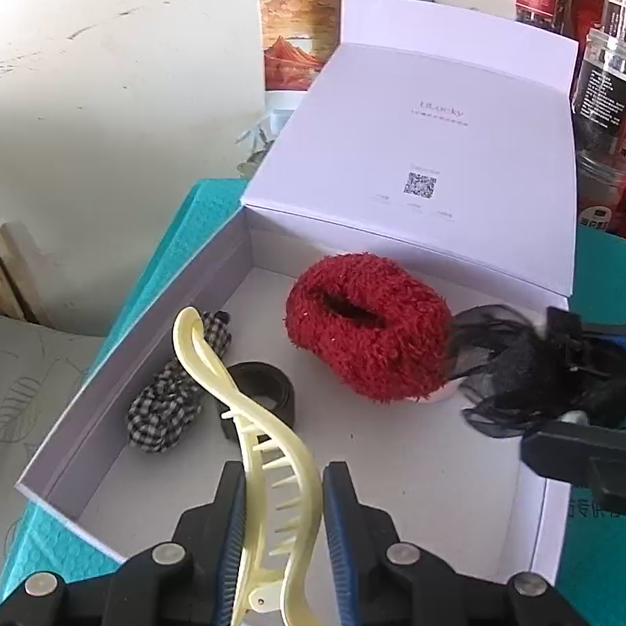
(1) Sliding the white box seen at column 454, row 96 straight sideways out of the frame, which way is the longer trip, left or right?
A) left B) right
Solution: A
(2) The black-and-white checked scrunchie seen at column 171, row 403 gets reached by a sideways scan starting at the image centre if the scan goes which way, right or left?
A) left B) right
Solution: A
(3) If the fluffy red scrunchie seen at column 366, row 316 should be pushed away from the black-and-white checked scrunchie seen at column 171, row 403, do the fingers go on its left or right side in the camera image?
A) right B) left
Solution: B
